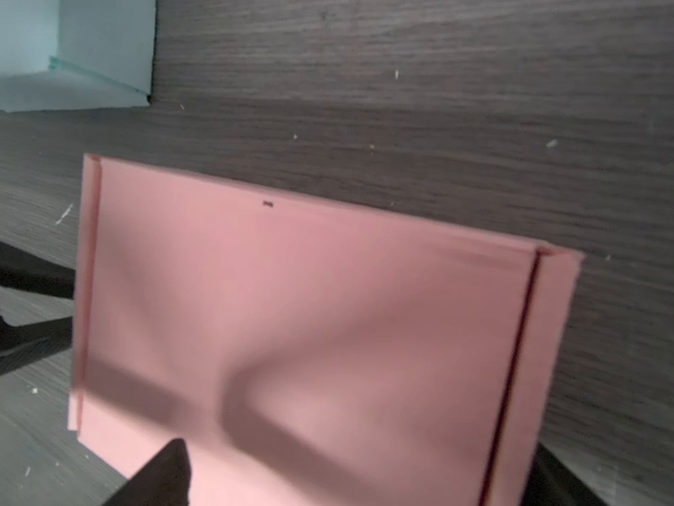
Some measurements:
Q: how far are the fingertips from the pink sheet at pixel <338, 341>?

1.2 in

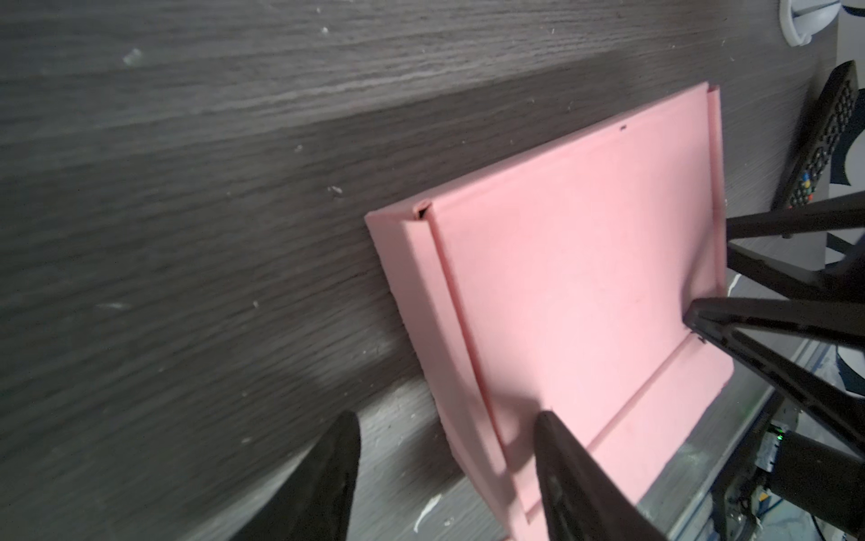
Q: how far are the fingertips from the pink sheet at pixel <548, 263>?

2.3 in

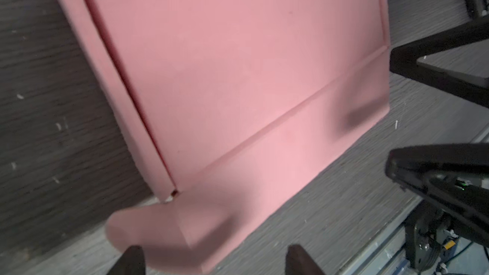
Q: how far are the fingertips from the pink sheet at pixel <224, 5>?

3.5 in

